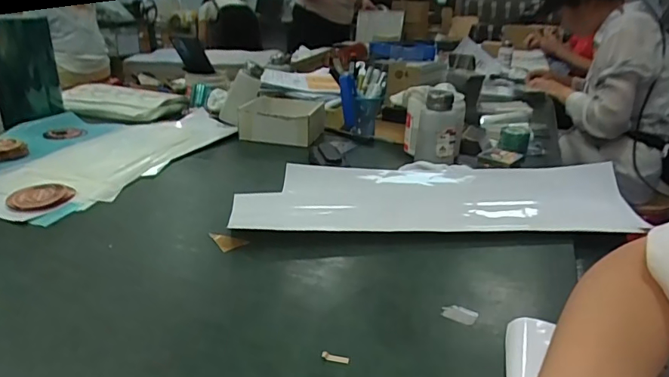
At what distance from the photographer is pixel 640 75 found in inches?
52.18

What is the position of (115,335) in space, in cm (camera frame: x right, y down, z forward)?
(-17.9, 12.1, 38.6)

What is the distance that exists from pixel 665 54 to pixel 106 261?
5.048 ft

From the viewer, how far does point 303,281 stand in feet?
1.497

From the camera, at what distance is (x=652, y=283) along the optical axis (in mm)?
314

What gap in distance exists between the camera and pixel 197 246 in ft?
1.706

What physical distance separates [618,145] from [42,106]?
1.499m

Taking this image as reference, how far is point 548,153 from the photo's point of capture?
36.56 inches

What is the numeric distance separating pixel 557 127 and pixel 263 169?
46.03 inches

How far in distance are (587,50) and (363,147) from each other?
198.6 centimetres

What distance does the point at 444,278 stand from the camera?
0.479m

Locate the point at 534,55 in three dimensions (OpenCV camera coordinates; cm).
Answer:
(97.3, -64.5, 228.8)

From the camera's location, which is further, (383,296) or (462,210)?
(462,210)

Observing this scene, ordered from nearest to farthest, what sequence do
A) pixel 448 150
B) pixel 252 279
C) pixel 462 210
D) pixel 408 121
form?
pixel 252 279, pixel 462 210, pixel 448 150, pixel 408 121

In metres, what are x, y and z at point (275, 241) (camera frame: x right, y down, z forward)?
(-0.066, 0.059, 0.528)

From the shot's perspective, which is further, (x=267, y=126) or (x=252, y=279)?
(x=267, y=126)

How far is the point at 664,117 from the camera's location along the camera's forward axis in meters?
1.373

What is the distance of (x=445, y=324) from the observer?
16.50 inches

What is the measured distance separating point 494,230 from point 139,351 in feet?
1.322

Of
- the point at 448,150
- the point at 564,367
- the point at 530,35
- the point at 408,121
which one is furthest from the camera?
the point at 530,35

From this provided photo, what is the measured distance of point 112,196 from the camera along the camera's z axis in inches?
24.60

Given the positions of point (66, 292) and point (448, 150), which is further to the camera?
point (448, 150)

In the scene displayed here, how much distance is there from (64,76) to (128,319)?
227.4 cm
